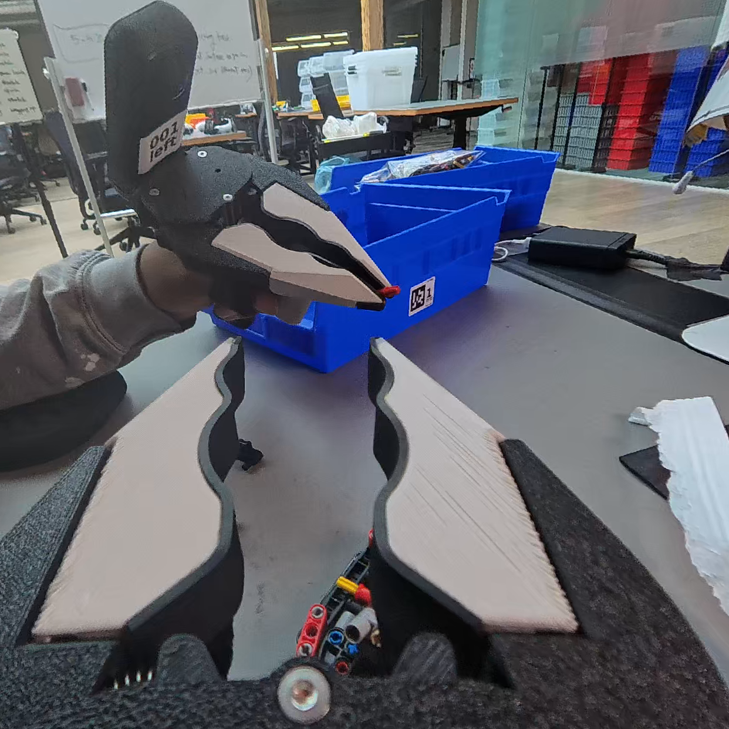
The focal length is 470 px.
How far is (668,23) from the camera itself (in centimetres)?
405.9

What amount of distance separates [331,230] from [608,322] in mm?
315

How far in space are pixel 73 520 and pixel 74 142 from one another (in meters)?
2.579

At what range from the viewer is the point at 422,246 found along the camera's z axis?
447mm

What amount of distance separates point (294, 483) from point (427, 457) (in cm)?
21.7

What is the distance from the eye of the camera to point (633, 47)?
4351 millimetres

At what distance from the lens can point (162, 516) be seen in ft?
0.238

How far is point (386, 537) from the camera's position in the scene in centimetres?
7.4

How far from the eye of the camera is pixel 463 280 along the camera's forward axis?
538mm

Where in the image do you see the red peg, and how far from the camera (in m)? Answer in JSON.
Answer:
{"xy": [390, 291], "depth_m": 0.270}

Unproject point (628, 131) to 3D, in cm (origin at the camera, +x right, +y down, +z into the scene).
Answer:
(235.4, -210.9, 481.5)

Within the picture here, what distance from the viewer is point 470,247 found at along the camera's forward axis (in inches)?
20.33

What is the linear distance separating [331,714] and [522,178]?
0.785 meters

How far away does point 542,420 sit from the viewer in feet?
1.134

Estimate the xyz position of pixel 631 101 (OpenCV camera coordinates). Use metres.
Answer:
(2.325, -2.329, 4.723)
